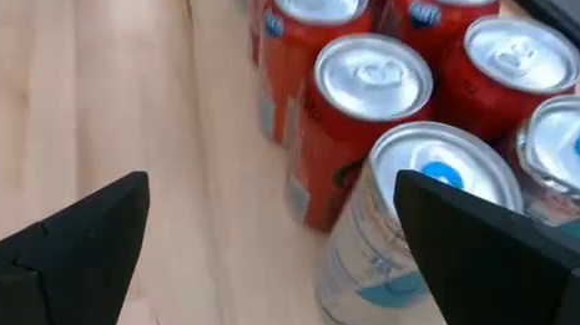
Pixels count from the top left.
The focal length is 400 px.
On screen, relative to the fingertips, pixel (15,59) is higher.
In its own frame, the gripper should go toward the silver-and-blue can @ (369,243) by 4.0cm right and 4.5cm down.
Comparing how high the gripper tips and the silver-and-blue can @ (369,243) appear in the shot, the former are higher.
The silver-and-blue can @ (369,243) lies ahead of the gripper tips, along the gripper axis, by 3.3cm.
